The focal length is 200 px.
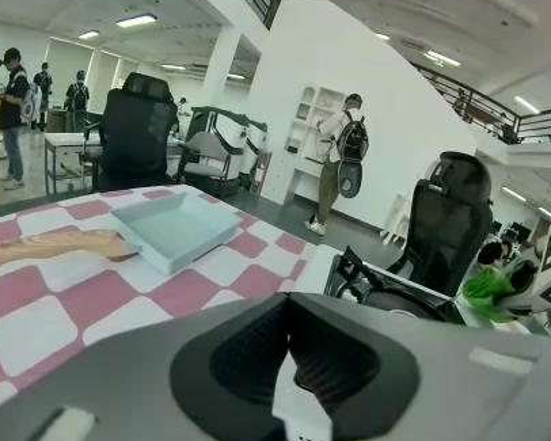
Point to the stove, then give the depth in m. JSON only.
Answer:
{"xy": [396, 293], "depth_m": 0.246}

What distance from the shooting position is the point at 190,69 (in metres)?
3.851

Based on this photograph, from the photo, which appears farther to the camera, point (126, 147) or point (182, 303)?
point (126, 147)

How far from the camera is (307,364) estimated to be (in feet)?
0.305

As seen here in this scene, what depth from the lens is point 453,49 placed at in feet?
10.595

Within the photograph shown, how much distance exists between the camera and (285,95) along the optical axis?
9.505 ft

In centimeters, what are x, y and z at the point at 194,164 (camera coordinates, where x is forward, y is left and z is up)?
(210.0, 88.9, 59.3)

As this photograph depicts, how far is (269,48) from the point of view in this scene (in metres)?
2.764

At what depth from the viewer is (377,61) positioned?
2.330m

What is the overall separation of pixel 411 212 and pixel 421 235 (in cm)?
14.7

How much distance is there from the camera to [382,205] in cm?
297.2

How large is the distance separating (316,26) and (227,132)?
8.058 ft

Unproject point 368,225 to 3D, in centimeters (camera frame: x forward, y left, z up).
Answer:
(311.7, -149.9, -11.1)

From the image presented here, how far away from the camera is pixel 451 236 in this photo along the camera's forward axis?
63.4cm

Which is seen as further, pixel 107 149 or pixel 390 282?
pixel 107 149

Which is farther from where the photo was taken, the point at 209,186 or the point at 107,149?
the point at 209,186

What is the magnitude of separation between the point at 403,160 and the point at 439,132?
74.2 cm

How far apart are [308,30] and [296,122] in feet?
5.403
